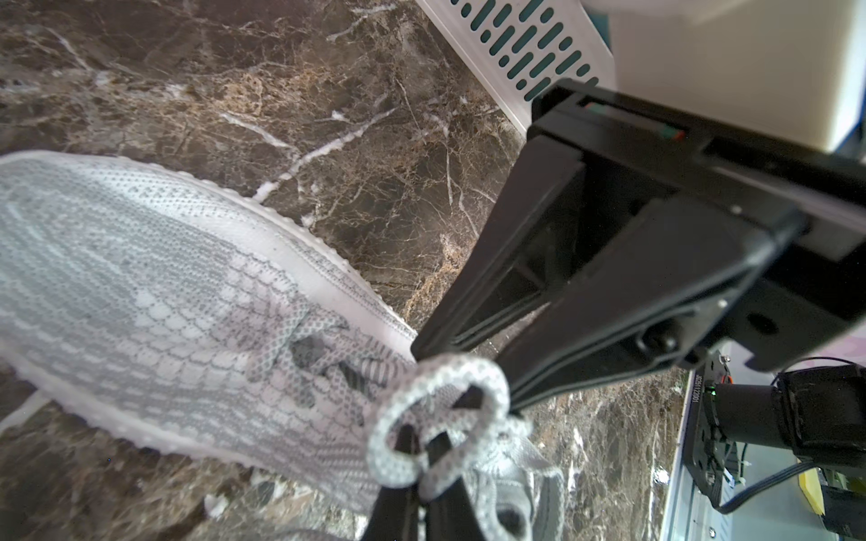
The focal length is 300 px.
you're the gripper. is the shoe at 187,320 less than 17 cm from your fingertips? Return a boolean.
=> true
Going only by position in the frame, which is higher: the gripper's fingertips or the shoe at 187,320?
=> the shoe at 187,320
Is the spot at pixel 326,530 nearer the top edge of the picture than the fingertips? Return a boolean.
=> false
